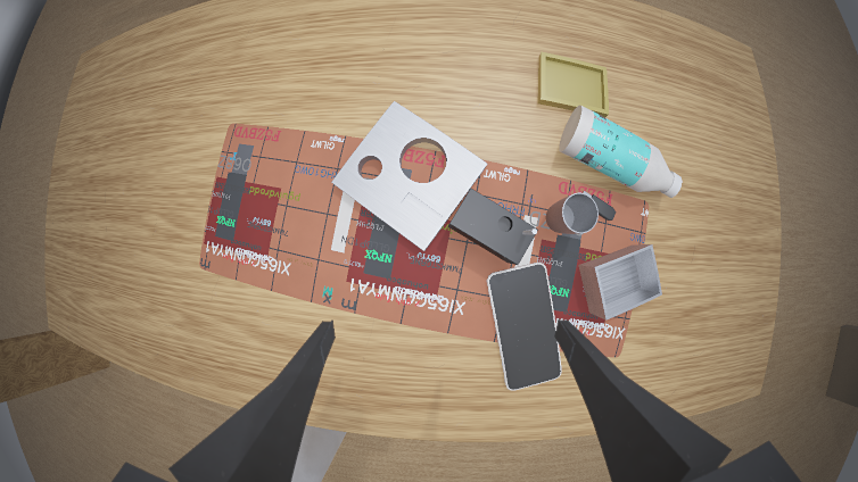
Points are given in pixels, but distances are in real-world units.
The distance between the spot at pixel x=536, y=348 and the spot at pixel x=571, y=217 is 0.15 m.
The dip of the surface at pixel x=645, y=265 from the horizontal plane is 90°.
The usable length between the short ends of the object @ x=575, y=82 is 0.08 m.
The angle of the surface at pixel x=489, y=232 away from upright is 90°.
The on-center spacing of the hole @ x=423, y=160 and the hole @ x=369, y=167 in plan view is 0.06 m.
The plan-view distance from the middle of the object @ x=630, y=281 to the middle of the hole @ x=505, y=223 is 0.16 m.
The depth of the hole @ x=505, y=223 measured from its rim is 0.01 m.
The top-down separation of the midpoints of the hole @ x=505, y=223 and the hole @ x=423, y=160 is 0.11 m.
